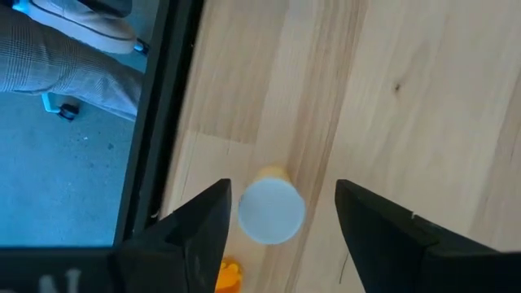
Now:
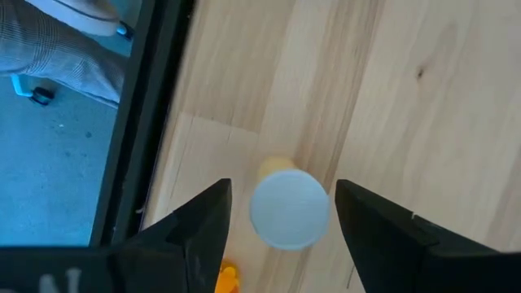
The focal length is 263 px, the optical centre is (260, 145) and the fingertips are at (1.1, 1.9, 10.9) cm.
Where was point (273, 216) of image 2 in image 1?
[260, 215]
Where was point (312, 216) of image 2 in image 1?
[289, 218]
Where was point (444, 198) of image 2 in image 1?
[428, 196]
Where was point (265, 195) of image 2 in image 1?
[252, 199]
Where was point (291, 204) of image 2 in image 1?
[273, 206]
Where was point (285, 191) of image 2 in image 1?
[269, 195]
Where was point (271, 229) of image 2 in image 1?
[258, 228]
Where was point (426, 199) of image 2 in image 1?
[413, 197]
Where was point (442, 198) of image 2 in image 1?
[426, 196]
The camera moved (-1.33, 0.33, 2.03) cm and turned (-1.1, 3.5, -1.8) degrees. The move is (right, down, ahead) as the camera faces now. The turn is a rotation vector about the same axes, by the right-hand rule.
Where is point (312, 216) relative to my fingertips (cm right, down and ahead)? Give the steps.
Same point in image 1: (289, 218)
Lens distortion: small
Corrected for the turn = (289, 218) rotated by (1.1, -3.5, 1.8) degrees = (271, 213)
Parallax in x = 271 - 312 = -41 px
Pixels from centre = 271 - 260 = 11 px
Depth = (focal length · move right - pixels from centre · move ahead) / parallax = (263 · (-1.33) - 11 · 2.03) / (-41) = (-349.79 - 22.33) / (-41) = -372.12 / (-41) = 9.1 cm
Right of the camera = (x - centre x) · depth / focal length = (312 - 260) · 9.1 / 263 = 1.8 cm
Down from the camera = (y - centre y) · depth / focal length = (216 - 145) · 9.1 / 263 = 2.5 cm
From the fingertips = (right, down, depth) - fingertips = (1.8, 2.5, 9.1) - (1.1, 1.9, 10.9) = (0.7, 0.6, -1.8) cm
Between the fingers? yes
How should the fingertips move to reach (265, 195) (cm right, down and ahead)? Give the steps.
Same point in image 1: (252, 199)
Lens distortion: small
Corrected for the turn = (252, 199) rotated by (1.1, -3.5, 1.8) degrees = (234, 193)
Parallax in x = 234 - 265 = -31 px
Pixels from centre = 234 - 260 = -26 px
Depth = (focal length · move right - pixels from centre · move ahead) / parallax = (263 · (-1.33) - (-26) · 2.03) / (-31) = (-349.79 - (-52.78)) / (-31) = -297.01 / (-31) = 9.6 cm
Right of the camera = (x - centre x) · depth / focal length = (265 - 260) · 9.6 / 263 = 0.2 cm
Down from the camera = (y - centre y) · depth / focal length = (195 - 145) · 9.6 / 263 = 1.8 cm
From the fingertips = (right, down, depth) - fingertips = (0.2, 1.8, 9.6) - (1.1, 1.9, 10.9) = (-0.9, -0.1, -1.3) cm
Between the fingers? yes
